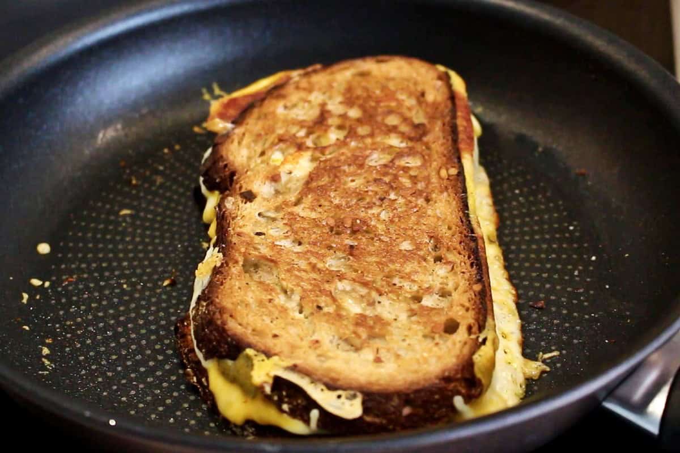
Give your best guess for how wide the grilled cheese sandwich is. Roughly is fine. Don't use digits.

eleven centimetres

